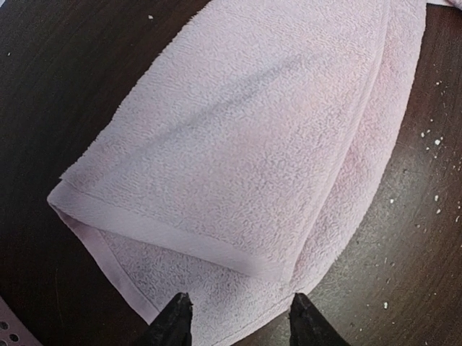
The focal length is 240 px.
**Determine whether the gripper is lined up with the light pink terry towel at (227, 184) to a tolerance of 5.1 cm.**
Yes.

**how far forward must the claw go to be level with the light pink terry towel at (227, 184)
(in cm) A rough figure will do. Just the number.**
6

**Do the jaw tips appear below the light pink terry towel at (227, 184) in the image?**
Yes.

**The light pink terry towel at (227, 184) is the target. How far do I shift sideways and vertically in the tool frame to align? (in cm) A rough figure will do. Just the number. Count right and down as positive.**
[-1, -3]

